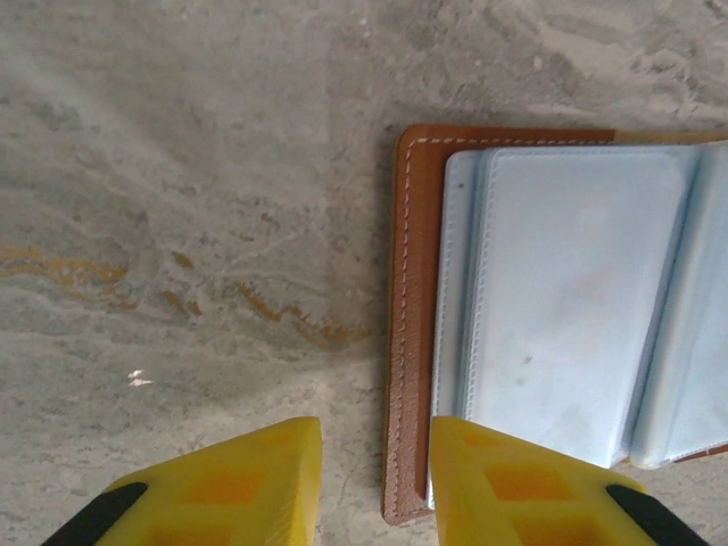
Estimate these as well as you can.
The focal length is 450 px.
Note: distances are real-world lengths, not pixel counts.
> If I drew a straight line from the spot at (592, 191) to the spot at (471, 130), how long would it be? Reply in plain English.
Straight line: 32 millimeters.
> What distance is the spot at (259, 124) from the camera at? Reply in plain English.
Close to 88 millimeters.
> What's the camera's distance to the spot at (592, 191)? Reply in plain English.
It's about 102 millimeters away.
